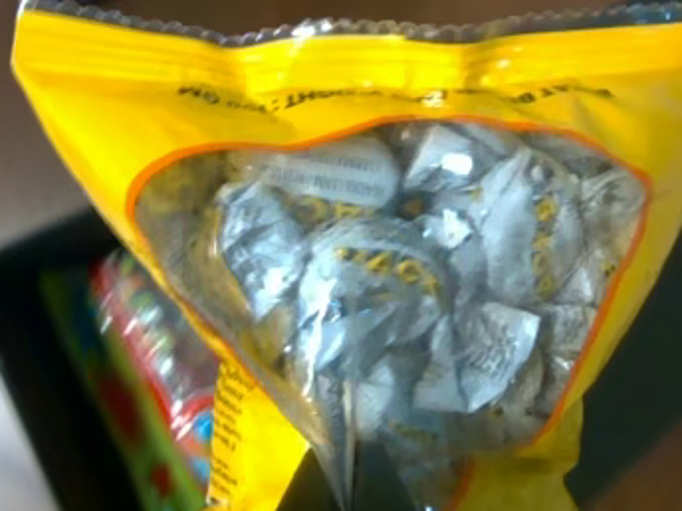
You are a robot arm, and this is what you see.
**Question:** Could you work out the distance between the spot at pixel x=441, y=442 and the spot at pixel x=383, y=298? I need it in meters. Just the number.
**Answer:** 0.024

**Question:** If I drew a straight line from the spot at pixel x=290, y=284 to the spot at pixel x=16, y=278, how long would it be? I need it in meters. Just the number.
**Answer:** 0.237

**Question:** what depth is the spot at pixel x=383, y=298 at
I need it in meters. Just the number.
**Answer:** 0.094

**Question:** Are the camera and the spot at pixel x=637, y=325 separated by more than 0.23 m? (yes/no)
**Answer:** yes

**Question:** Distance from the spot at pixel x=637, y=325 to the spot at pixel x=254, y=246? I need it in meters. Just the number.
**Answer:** 0.305

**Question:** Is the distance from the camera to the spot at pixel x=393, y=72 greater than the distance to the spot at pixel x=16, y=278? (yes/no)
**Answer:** no

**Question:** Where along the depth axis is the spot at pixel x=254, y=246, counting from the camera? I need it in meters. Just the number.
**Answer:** 0.098

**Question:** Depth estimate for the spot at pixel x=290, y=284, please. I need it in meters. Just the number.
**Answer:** 0.096

